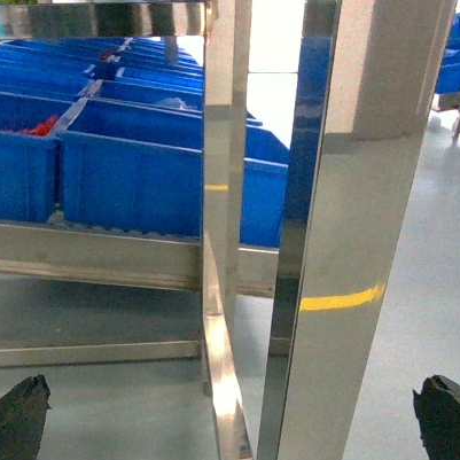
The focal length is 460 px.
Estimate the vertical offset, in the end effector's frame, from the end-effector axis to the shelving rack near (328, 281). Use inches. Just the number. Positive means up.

-1.0

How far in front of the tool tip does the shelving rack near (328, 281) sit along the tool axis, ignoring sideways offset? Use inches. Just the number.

3.6

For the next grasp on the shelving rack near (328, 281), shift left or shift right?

right

